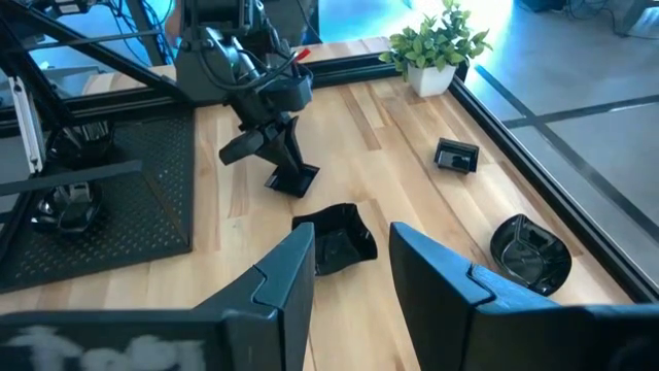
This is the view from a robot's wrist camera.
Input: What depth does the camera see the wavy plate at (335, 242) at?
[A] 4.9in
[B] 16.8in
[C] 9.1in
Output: [B] 16.8in
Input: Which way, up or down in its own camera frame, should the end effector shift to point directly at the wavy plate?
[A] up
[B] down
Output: [B] down
